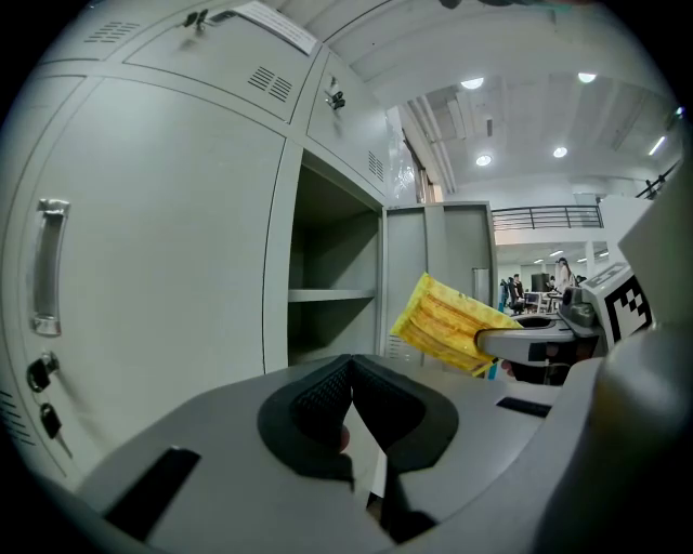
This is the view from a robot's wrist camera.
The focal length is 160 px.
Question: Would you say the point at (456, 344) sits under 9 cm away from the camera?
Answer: No.

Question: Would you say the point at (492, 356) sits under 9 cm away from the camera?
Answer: No.

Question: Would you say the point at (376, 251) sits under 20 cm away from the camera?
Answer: No.

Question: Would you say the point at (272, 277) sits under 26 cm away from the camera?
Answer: Yes.

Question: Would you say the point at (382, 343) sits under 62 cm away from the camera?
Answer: Yes.

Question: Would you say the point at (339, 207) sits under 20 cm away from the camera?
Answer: No.

